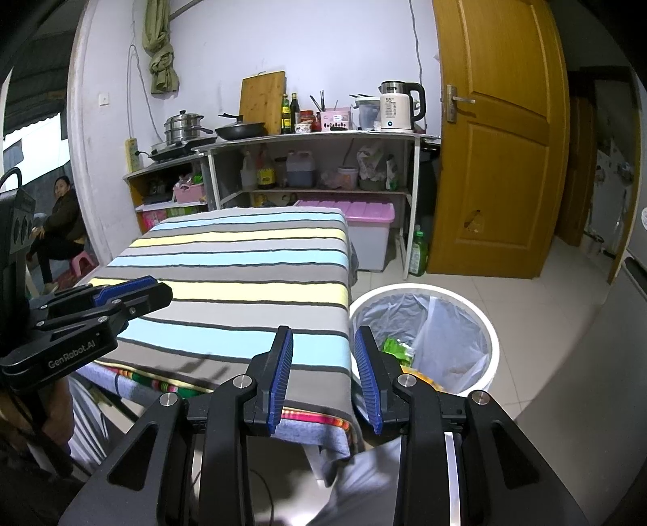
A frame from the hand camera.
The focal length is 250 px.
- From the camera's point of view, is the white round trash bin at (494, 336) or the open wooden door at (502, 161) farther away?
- the open wooden door
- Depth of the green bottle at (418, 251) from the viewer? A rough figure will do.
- 1180 mm
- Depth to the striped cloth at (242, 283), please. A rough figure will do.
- 379 mm
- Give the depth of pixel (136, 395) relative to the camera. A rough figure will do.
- 204 mm
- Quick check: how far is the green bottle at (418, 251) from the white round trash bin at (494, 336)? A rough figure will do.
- 933 mm
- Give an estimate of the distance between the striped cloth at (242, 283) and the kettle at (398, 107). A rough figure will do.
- 912 mm
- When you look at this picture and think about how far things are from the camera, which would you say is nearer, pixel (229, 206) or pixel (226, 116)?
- pixel (226, 116)
